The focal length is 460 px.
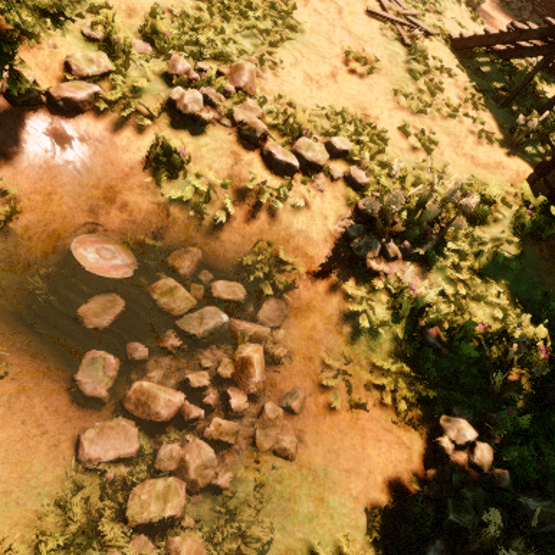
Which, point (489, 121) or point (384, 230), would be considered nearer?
point (384, 230)

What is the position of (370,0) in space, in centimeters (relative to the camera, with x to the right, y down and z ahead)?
(226, -672, 1052)

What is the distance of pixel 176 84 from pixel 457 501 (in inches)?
257

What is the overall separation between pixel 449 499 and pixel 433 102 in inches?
284

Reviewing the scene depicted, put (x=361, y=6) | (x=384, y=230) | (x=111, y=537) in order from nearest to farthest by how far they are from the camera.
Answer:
(x=111, y=537), (x=384, y=230), (x=361, y=6)

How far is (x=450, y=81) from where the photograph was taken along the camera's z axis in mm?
9497

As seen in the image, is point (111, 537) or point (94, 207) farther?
point (94, 207)

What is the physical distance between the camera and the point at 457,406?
19.7 feet

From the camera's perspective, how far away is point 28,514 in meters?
4.14

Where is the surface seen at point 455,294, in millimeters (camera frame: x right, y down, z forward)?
(2666, 228, 6712)

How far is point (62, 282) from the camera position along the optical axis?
18.3 ft

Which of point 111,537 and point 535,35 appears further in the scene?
point 535,35

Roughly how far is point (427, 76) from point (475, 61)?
2623 millimetres

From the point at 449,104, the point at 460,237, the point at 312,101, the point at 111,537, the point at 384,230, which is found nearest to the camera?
the point at 111,537

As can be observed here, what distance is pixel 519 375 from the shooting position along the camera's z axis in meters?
5.86

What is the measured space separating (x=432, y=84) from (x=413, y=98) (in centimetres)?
70

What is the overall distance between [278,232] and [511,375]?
12.2 feet

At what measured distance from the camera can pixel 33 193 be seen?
18.4ft

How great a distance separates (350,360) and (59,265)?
3.75 m

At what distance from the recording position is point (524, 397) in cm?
606

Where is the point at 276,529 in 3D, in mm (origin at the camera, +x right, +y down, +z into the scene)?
(17, 2467, 4755)

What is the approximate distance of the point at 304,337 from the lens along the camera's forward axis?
6.10 metres

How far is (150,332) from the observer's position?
18.6 ft
